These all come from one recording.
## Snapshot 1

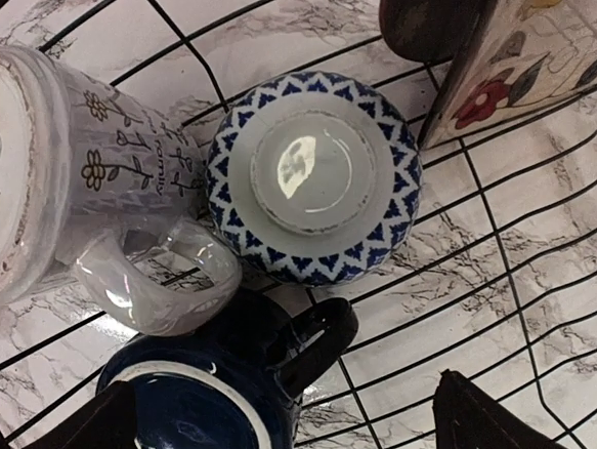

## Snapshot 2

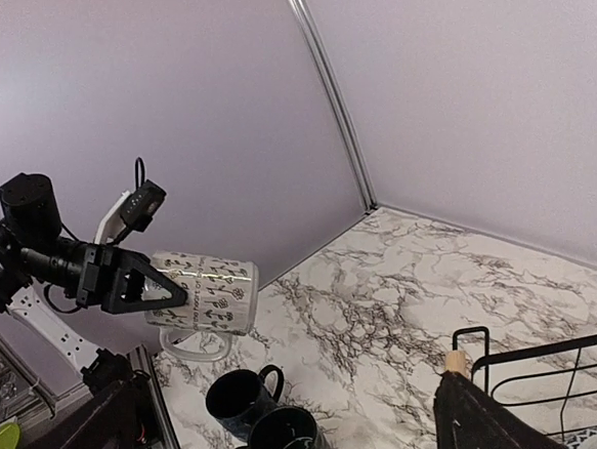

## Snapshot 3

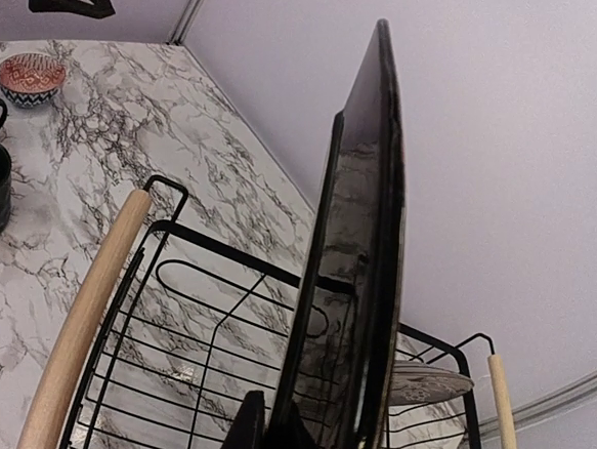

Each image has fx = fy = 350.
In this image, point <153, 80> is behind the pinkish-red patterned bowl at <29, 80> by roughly 216 mm.
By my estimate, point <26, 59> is 413 mm from the camera.
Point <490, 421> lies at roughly 554 mm from the camera.
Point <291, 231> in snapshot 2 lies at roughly 923 mm from the camera.
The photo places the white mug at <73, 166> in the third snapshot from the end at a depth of 80 mm.
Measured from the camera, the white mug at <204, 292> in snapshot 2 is 355 mm away.
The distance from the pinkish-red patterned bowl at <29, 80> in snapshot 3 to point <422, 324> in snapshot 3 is 824 mm.
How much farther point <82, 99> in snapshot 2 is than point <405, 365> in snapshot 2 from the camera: 106 mm.
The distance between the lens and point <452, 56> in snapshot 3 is 485 mm.
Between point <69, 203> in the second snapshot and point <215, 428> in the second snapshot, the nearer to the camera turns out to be point <215, 428> in the second snapshot.
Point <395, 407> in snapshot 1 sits 217 mm from the camera.
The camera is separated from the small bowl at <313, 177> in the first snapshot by 134 mm.
